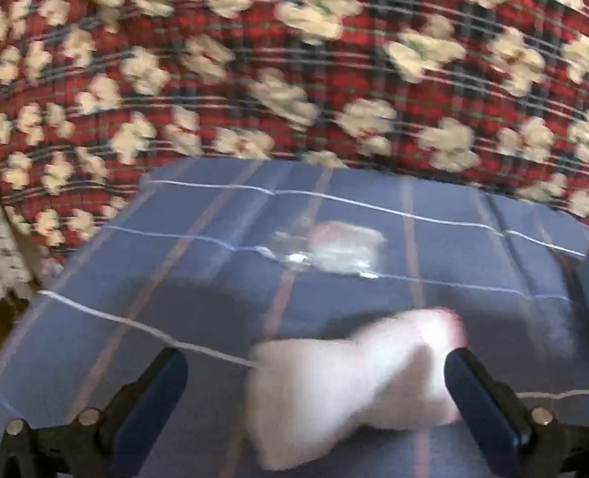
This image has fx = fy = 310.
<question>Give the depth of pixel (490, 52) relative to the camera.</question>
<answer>22.4 cm.</answer>
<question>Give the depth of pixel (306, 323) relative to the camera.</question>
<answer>18.1 cm.</answer>
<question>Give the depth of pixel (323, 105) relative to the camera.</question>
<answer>31.5 cm.</answer>
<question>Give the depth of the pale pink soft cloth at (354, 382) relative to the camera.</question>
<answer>10.4 cm.</answer>
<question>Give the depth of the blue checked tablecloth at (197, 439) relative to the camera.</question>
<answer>12.0 cm.</answer>
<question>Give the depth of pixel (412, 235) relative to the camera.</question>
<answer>25.8 cm.</answer>
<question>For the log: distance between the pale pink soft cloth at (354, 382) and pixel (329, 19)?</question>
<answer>30.3 cm.</answer>
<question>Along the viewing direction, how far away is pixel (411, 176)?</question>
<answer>34.3 cm.</answer>
